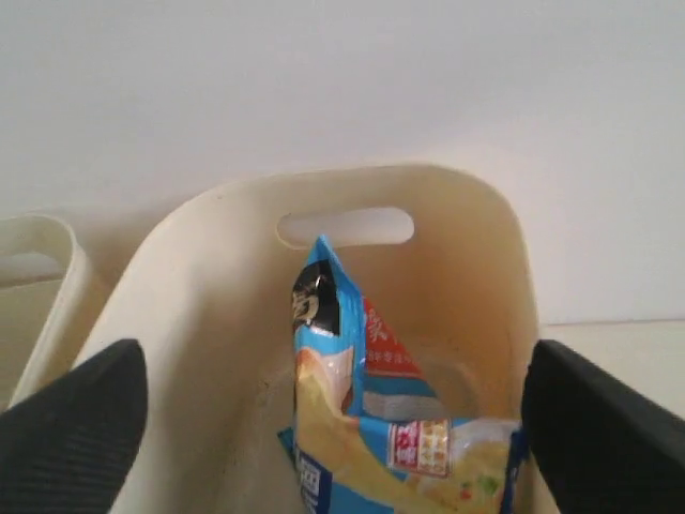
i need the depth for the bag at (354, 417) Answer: ~18.1 cm
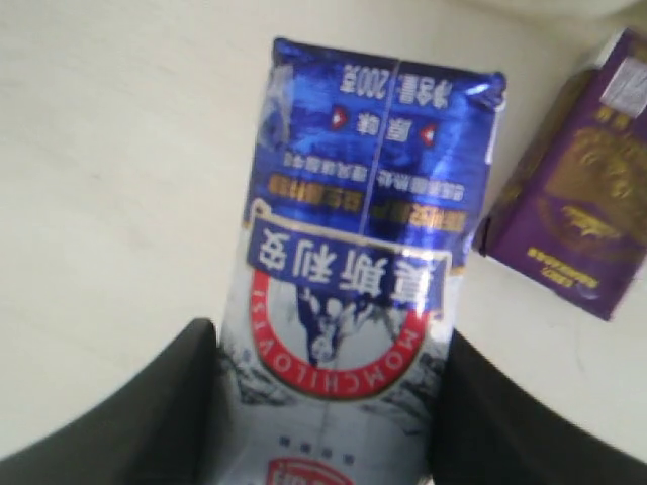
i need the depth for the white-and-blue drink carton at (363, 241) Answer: ~8.4 cm
